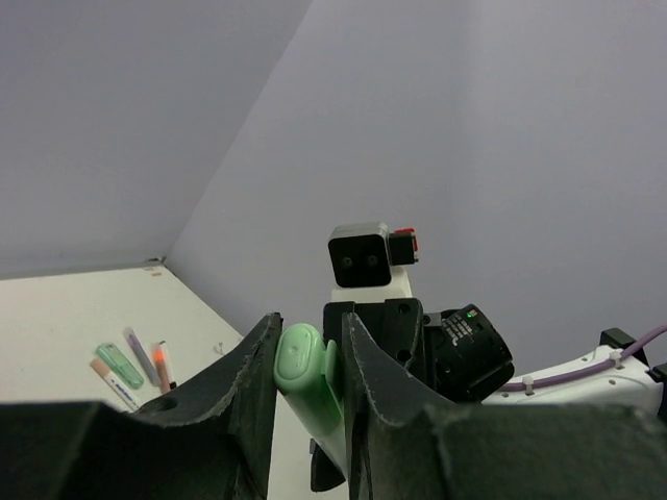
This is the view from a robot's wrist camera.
Operator: the depth at the mint green cap at (302, 359)?
Robot: roughly 11.9 centimeters
Operator: I'm trying to tell which is farther from the camera, the spot at pixel (191, 150) or the spot at pixel (58, 418).
Robot: the spot at pixel (191, 150)
Operator: what depth is the spot at pixel (207, 150) at
Robot: roughly 85.6 centimeters
Operator: Now find how far the mint green cap at (302, 359) is from the spot at pixel (157, 254).
Robot: roughly 91.1 centimeters
Operator: Depth of the spot at pixel (157, 254) from the viewer?
Robot: roughly 93.3 centimeters
Operator: Which of the spot at pixel (24, 143) and the spot at pixel (208, 176) is the camera farther from?
Robot: the spot at pixel (208, 176)
